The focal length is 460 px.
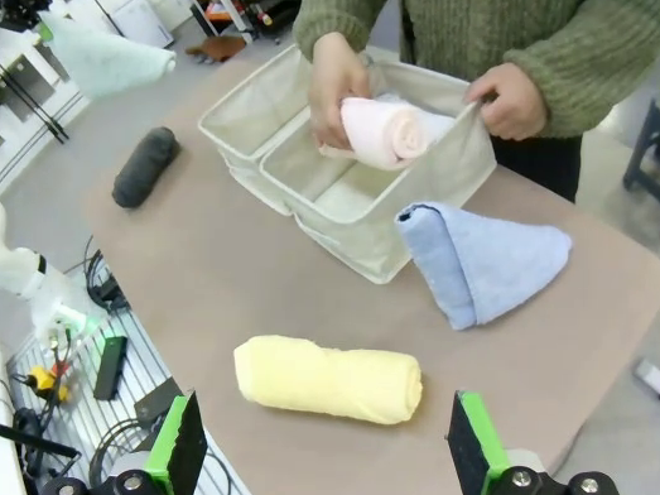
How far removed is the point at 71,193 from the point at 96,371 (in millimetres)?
2584

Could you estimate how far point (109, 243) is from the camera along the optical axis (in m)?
0.937

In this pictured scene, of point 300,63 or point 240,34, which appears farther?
point 240,34

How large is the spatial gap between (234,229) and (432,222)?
448 mm

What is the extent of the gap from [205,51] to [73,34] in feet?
9.888

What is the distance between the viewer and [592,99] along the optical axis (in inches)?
18.67

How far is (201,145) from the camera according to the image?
100.5 centimetres

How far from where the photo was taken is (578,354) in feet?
1.592

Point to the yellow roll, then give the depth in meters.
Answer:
(327, 379), 0.509 meters

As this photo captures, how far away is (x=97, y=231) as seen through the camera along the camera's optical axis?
3.228ft

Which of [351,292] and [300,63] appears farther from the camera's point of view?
[300,63]

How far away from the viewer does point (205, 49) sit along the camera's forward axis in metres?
3.315

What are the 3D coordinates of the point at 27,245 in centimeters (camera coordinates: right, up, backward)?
(-225.8, 5.0, -289.6)

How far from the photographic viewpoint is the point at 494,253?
0.488 m

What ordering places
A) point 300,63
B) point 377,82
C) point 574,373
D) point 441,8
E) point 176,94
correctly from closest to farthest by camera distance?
1. point 574,373
2. point 441,8
3. point 377,82
4. point 300,63
5. point 176,94

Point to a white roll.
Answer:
(427, 120)

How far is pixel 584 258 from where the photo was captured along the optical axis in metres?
0.548

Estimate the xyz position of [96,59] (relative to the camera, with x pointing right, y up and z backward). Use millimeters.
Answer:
(-372, 309, -629)

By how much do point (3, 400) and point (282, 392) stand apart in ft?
2.936
